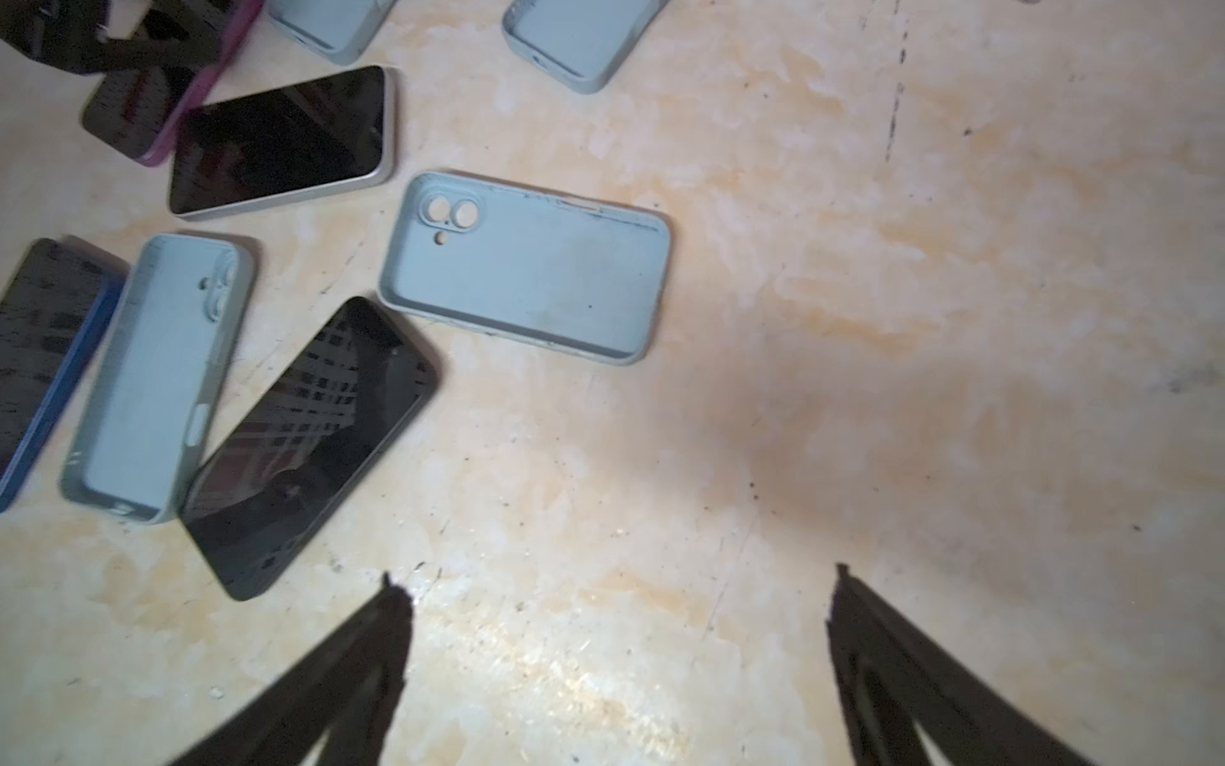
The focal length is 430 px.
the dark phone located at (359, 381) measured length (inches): 5.7
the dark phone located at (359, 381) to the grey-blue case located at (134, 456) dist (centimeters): 14.4
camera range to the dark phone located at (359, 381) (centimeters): 22.2
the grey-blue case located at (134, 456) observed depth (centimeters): 23.9
